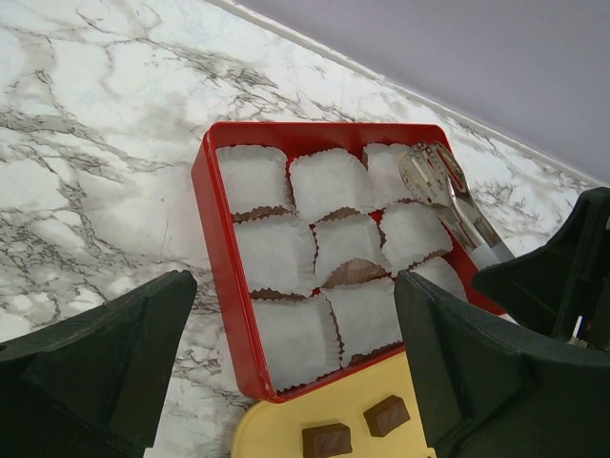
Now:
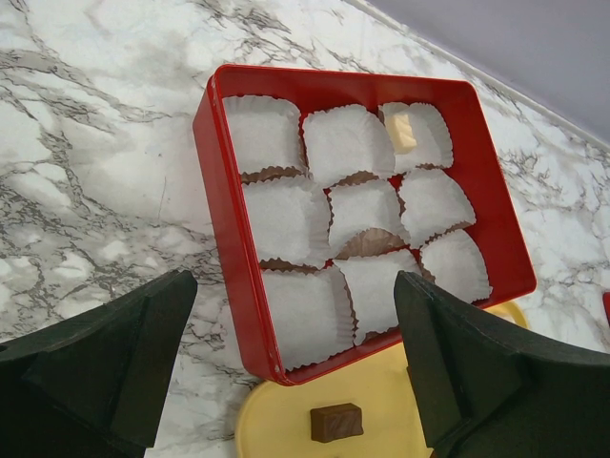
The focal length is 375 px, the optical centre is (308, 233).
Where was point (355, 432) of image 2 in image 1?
[344, 450]
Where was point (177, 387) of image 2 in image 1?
[178, 409]
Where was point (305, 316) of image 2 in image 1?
[295, 341]
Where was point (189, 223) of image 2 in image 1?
[188, 259]
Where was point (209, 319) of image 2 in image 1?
[207, 345]
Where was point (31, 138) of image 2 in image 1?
[52, 189]
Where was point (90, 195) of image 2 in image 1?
[101, 236]
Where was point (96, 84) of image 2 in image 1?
[108, 140]
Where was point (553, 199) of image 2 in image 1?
[530, 226]
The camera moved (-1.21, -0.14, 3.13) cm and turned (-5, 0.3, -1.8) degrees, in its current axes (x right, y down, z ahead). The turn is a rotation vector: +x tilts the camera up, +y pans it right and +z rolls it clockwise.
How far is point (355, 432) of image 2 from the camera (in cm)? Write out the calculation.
In image 1: (344, 450)
Lens distortion: small
With the camera's turn undone = (344, 450) rotated by (5, -0.3, 1.8) degrees = (334, 409)
Parallax in y = 409 - 432 = -23 px
Pixels from centre = 409 - 233 = 176 px
Depth = (focal length * move down - pixels from centre * move ahead) / parallax = (375 * (-0.14) - 176 * 3.13) / (-23) = (-52.5 - 550.88) / (-23) = -603.38 / (-23) = 26.2 cm
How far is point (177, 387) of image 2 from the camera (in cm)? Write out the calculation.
In image 1: (178, 409)
Lens distortion: small
With the camera's turn undone = (178, 409) rotated by (5, -0.3, 1.8) degrees = (176, 367)
Parallax in y = 367 - 387 = -20 px
Pixels from centre = 367 - 233 = 134 px
Depth = (focal length * move down - pixels from centre * move ahead) / parallax = (375 * (-0.14) - 134 * 3.13) / (-20) = (-52.5 - 419.42) / (-20) = -471.92 / (-20) = 23.6 cm
